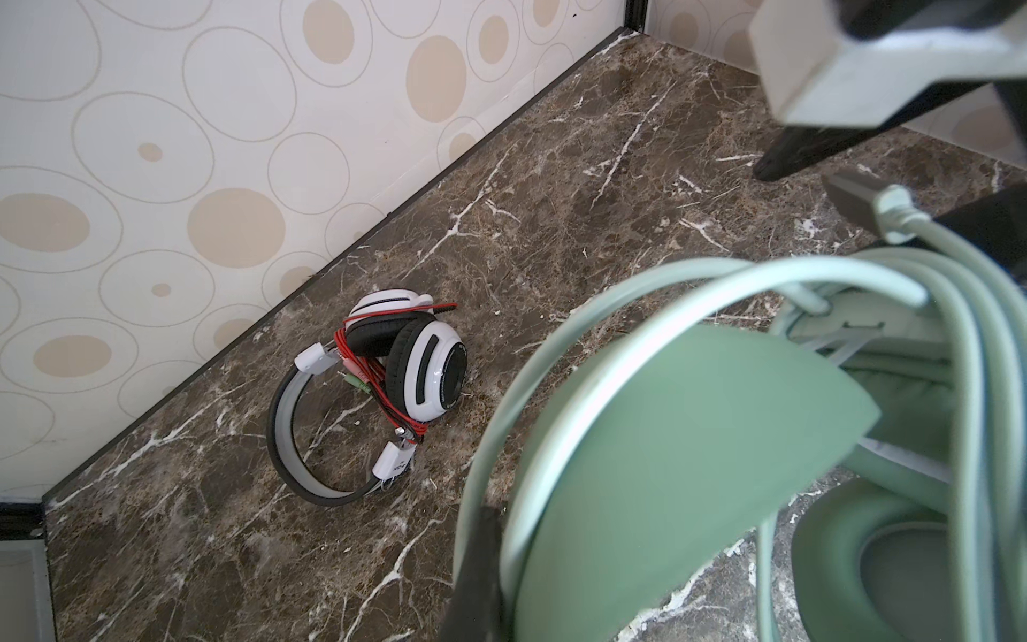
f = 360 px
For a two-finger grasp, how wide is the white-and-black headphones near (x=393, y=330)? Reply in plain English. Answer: It measures about 15.5 centimetres.
